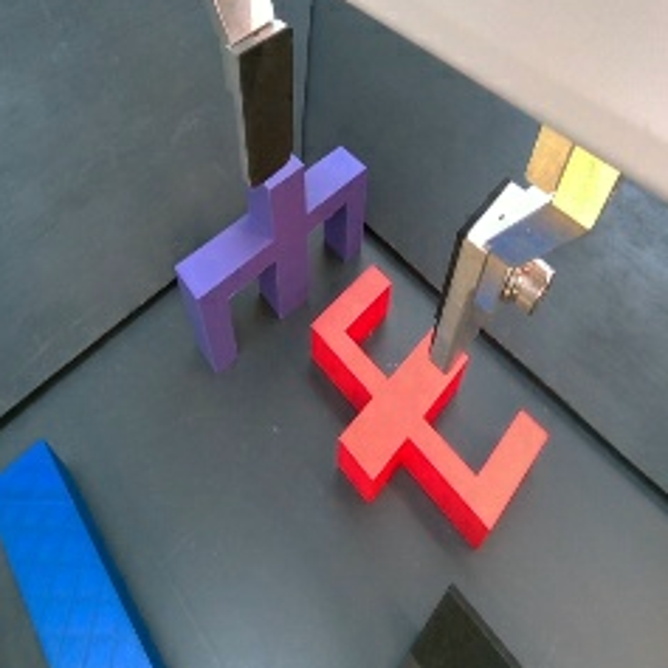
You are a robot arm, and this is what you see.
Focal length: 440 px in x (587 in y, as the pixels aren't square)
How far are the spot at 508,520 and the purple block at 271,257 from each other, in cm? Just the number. 20.8
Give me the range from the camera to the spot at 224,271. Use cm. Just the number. 29.4
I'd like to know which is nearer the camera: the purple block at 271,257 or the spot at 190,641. spot at 190,641
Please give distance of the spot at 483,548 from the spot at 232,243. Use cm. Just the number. 22.4
